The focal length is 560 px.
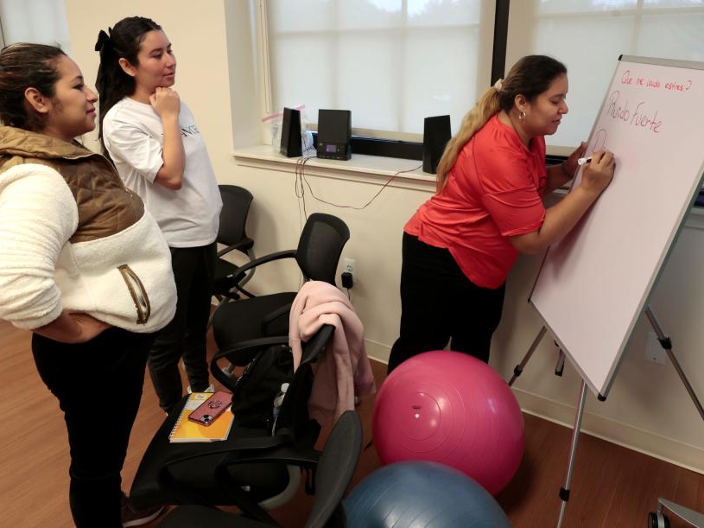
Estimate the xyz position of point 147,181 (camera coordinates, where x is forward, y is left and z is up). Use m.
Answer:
(1.91, 0.70, 0.28)

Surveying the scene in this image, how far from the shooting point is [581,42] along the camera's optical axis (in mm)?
2110

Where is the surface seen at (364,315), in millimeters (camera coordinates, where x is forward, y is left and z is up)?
(2858, -65, -263)

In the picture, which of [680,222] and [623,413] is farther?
[623,413]

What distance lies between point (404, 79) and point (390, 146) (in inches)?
12.4

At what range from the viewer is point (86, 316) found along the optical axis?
48.7 inches

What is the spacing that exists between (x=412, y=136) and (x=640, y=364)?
1.38 m

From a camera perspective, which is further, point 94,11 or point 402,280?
point 94,11

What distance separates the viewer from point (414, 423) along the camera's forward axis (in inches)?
68.7

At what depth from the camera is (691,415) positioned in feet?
6.71

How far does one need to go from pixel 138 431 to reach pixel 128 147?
47.5 inches

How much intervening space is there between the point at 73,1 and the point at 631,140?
319 cm

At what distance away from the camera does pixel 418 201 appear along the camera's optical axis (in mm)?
2442

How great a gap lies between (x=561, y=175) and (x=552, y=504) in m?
1.14

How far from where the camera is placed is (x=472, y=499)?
56.3 inches

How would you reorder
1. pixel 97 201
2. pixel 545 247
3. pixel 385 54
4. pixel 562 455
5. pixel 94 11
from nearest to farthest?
pixel 97 201, pixel 545 247, pixel 562 455, pixel 385 54, pixel 94 11

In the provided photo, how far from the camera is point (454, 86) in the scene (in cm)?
249

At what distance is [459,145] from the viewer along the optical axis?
1824mm

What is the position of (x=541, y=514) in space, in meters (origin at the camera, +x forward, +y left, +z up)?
(1.89, -0.63, -0.84)

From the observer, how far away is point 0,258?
101 cm

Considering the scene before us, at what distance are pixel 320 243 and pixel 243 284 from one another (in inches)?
23.9

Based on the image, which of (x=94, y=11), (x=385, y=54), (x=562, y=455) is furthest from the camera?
(x=94, y=11)

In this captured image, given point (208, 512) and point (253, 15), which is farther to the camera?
point (253, 15)
